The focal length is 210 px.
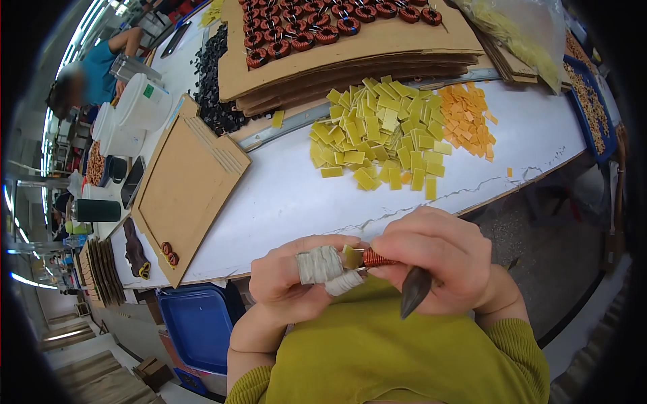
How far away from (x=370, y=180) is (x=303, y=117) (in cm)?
13.2

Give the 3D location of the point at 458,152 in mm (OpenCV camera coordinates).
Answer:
(190, -73, 238)

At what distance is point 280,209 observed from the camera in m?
0.29

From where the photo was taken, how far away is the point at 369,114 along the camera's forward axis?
22.8cm

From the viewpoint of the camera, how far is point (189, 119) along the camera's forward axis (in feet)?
1.00

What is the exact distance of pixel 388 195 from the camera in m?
0.26

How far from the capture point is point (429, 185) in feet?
0.81

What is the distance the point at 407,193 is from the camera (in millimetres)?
255

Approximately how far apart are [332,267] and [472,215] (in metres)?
0.87

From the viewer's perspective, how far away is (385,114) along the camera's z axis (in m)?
0.22

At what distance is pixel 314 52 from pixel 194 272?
417mm

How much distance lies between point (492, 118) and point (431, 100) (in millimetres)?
111

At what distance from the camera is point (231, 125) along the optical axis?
0.965ft

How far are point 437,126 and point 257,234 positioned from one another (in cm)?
30.8

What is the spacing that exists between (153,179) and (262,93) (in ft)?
1.06

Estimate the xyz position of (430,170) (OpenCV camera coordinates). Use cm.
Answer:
(14.4, -4.4, 24.7)

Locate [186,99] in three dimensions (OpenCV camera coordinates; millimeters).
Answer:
(-268, -205, 303)

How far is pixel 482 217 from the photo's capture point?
705 millimetres
